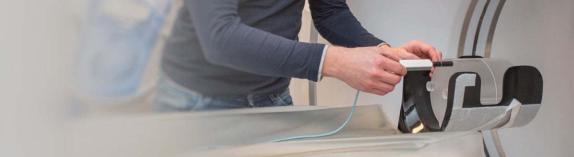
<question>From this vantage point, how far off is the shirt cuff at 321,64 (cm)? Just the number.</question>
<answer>167.2</answer>
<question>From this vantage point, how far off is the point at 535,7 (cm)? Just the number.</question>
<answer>265.5</answer>
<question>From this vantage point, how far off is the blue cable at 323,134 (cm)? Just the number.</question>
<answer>186.8</answer>
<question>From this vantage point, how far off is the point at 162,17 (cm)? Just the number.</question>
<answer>138.0</answer>
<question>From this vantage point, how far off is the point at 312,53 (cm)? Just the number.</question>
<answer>166.6</answer>
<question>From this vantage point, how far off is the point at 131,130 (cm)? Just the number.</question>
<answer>137.7</answer>
